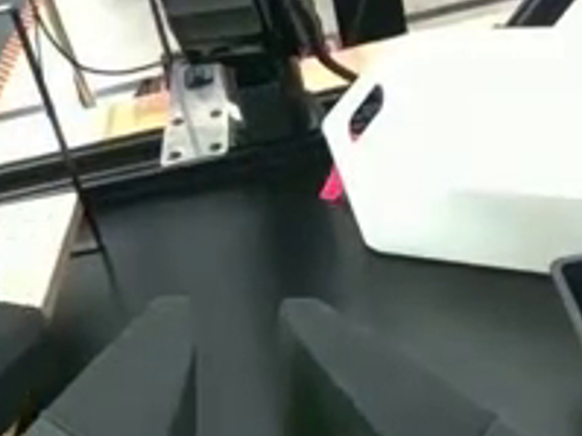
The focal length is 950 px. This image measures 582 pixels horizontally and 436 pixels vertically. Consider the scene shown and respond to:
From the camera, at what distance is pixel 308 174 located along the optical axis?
65.9 centimetres

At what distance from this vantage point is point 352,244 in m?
0.582

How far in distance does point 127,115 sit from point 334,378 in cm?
70.1

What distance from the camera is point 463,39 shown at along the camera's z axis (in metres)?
0.609

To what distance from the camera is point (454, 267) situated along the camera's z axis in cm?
54.5

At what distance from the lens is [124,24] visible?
111.1cm

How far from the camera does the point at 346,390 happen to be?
3.24 inches

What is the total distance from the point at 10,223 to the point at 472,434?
54.6 centimetres

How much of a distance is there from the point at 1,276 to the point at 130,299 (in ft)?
0.267

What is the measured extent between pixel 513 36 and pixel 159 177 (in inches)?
9.94

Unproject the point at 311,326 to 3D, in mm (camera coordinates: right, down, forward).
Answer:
(2, 11, 98)

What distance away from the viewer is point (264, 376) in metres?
0.503

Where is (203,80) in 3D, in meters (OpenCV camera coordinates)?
(-0.069, -0.105, 0.717)

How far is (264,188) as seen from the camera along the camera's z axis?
2.151ft

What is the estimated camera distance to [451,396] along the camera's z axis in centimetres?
8.2

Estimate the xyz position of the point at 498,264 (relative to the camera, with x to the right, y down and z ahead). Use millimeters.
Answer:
(109, 24, 533)

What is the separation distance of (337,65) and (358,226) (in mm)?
152

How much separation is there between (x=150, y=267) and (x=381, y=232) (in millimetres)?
149
